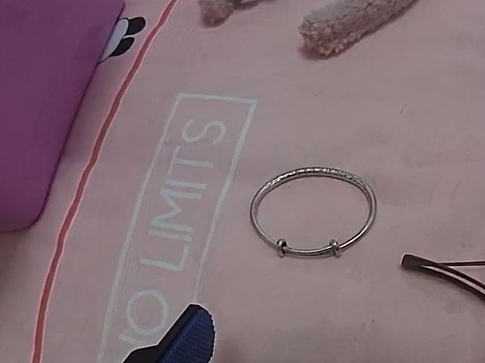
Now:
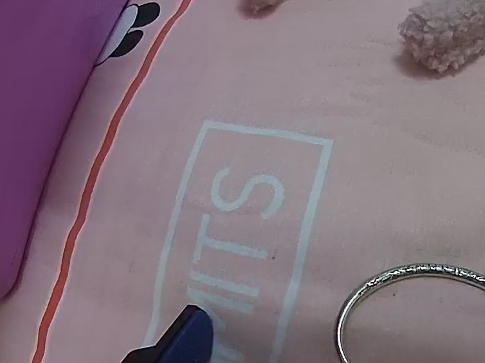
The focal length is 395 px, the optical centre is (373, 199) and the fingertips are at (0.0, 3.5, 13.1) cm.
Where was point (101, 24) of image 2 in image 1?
[101, 33]
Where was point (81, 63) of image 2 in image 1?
[86, 60]
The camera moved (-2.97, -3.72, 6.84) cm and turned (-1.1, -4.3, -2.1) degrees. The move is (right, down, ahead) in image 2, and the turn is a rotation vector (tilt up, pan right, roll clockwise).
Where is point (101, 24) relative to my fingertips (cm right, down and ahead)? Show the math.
In image 1: (101, 33)
Lens distortion: too large to triangulate
Estimated depth ≈ 15.0 cm
Right of the camera ≈ -13.7 cm
Down from the camera ≈ -8.8 cm
From the fingertips = (right, down, depth) − fingertips = (-13.7, -8.8, 15.0) − (0.0, 3.5, 13.1) = (-13.7, -12.3, 1.9) cm
Would closing now pinch that exact spot? no
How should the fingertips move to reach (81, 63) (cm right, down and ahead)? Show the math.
In image 1: (86, 60)
Lens distortion: too large to triangulate
Estimated depth ≈ 14.0 cm
Right of the camera ≈ -13.7 cm
Down from the camera ≈ -6.4 cm
From the fingertips = (right, down, depth) − fingertips = (-13.7, -6.4, 14.0) − (0.0, 3.5, 13.1) = (-13.7, -9.9, 0.9) cm
Would closing now pinch that exact spot? no
